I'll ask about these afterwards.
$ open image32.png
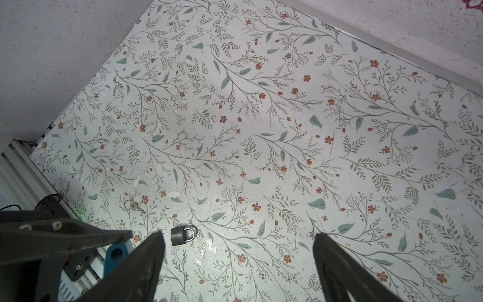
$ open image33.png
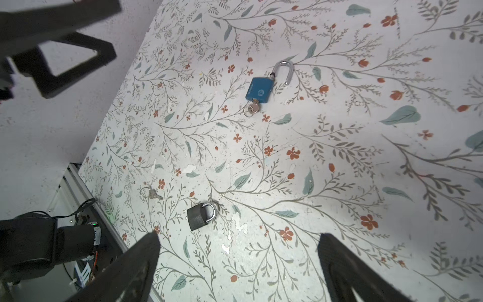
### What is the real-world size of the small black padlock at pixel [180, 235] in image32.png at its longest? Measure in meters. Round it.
About 0.05 m

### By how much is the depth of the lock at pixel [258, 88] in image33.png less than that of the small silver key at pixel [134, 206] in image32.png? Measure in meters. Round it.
0.12 m

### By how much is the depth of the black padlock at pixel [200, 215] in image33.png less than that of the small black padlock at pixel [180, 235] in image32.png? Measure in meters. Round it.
0.09 m

